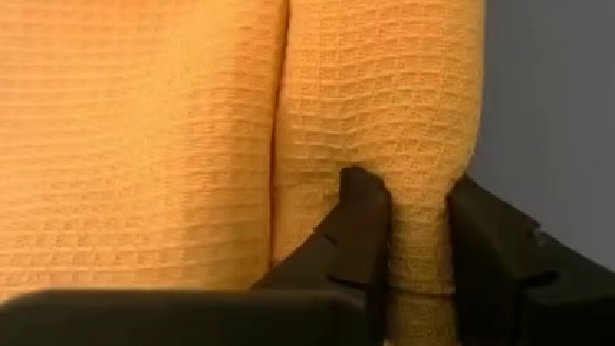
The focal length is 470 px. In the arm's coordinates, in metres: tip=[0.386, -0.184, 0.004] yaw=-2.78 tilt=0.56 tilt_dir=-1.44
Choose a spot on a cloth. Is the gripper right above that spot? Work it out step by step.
Cloth: pixel (193, 19)
Where the gripper would land: (410, 202)
Gap right in the picture ≈ -0.055 m
Gap up in the picture ≈ 0.047 m
Picture right, in the arm's axes = (cos(yaw), sin(yaw)) = (cos(-2.78), sin(-2.78)) = (-0.935, -0.354)
Picture up, in the arm's axes = (-sin(yaw), cos(yaw)) = (0.354, -0.935)
Move = gap right × picture right + gap up × picture up = -0.055 × (-0.935, -0.354) + 0.047 × (0.354, -0.935) = (0.068, -0.024) m
Goal = tip + move = (0.386, -0.184) + (0.068, -0.024) = (0.454, -0.208) m
Distance to move = √(0.068² + (-0.024)²) = 0.072 m
Lined up (within 0.02 m)? 0.072 ≥ 0.02, so no
